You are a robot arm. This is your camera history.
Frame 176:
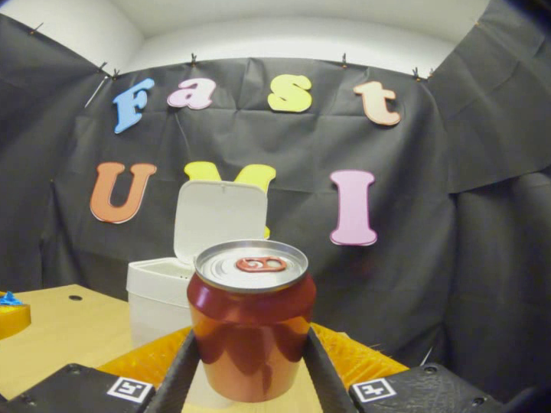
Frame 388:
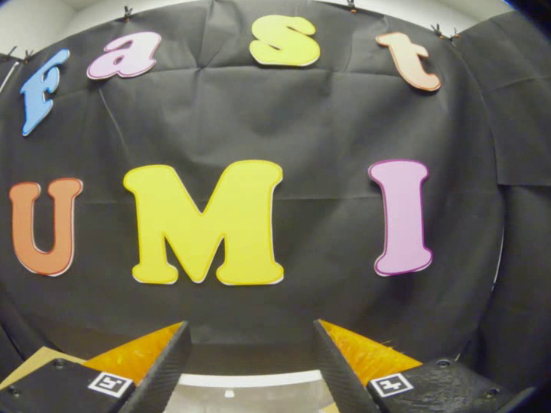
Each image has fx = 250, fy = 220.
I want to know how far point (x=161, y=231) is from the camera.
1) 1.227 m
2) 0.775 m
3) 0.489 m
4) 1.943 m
3
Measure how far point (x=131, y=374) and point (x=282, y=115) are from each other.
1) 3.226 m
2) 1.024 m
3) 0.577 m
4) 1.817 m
3
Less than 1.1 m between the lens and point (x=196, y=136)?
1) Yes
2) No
1
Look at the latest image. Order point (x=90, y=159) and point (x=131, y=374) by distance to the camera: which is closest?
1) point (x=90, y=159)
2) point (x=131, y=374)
2
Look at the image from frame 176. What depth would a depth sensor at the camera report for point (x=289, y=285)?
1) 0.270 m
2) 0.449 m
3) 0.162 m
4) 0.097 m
4
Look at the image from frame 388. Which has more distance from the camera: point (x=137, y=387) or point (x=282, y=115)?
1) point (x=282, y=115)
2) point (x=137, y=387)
1
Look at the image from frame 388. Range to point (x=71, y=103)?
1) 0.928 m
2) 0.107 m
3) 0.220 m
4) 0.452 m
4
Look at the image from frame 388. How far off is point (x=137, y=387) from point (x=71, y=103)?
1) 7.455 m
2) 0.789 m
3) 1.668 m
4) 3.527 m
2
